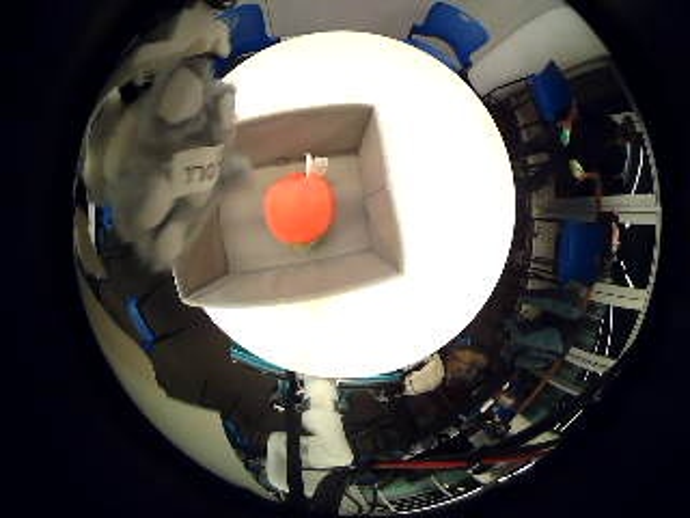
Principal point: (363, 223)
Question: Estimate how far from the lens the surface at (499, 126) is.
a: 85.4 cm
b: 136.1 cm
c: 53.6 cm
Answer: b

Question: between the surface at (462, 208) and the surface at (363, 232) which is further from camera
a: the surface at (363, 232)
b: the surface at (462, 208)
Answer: b

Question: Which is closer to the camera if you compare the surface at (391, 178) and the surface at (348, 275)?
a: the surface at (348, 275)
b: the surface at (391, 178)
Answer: b

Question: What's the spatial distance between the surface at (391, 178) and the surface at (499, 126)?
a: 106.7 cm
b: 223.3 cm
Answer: b

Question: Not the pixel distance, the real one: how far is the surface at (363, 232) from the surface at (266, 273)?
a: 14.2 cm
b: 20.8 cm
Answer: b

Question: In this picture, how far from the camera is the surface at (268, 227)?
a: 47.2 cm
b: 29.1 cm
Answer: b

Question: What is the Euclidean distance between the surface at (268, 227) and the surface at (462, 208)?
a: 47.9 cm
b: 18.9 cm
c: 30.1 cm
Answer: a

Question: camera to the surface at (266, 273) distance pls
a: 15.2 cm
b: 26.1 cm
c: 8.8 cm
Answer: b

